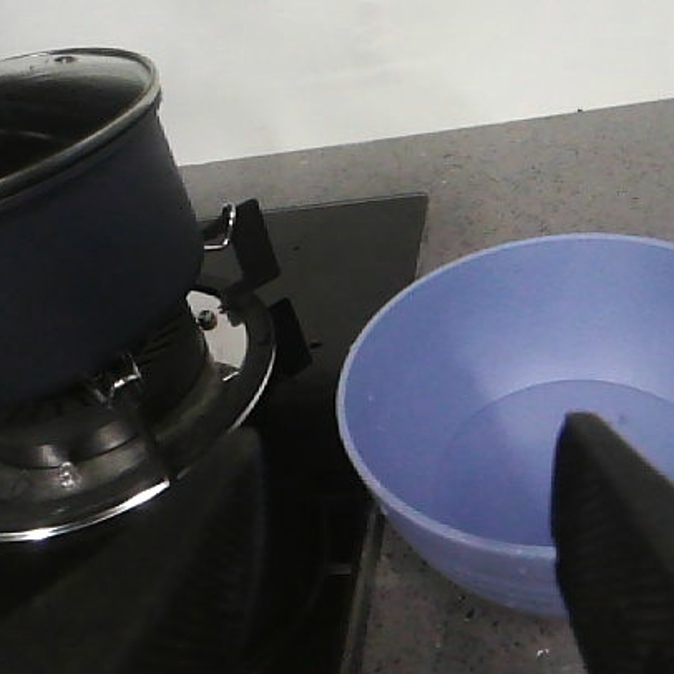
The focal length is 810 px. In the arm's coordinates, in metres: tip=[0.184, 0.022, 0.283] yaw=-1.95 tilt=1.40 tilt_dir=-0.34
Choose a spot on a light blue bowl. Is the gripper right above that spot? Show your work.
Light blue bowl: pixel (641, 332)
Spot straight below the gripper: below the picture
Error right in the picture: about 0.070 m
Error up in the picture: about 0.175 m
Picture right, in the arm's axes = (cos(yaw), sin(yaw)) = (cos(-1.95), sin(-1.95)) = (-0.370, -0.929)
Picture up, in the arm's axes = (-sin(yaw), cos(yaw)) = (0.929, -0.370)
Move = error right * picture right + error up * picture up = 0.070 * (-0.370, -0.929) + 0.175 * (0.929, -0.370) = (0.137, -0.130) m
Target = tip + move = (0.184, 0.022) + (0.137, -0.130) = (0.321, -0.108) m
Length of the move = sqrt(0.137^2 + (-0.130)^2) = 0.189 m
Lined up (within 0.02 m)? 0.189 >= 0.02, so no
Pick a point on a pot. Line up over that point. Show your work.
Pot: pixel (35, 234)
Spot straight below the gripper: below the picture
Error right in the picture: about -0.130 m
Error up in the picture: about 0.157 m
Picture right, in the arm's axes = (cos(yaw), sin(yaw)) = (cos(-1.95), sin(-1.95)) = (-0.370, -0.929)
Picture up, in the arm's axes = (-sin(yaw), cos(yaw)) = (0.929, -0.370)
Move = error right * picture right + error up * picture up = -0.130 * (-0.370, -0.929) + 0.157 * (0.929, -0.370) = (0.194, 0.063) m
Target = tip + move = (0.184, 0.022) + (0.194, 0.063) = (0.378, 0.085) m
Length of the move = sqrt(0.194^2 + 0.063^2) = 0.204 m
Lined up before the move (within 0.02 m)? 0.204 >= 0.02, so no
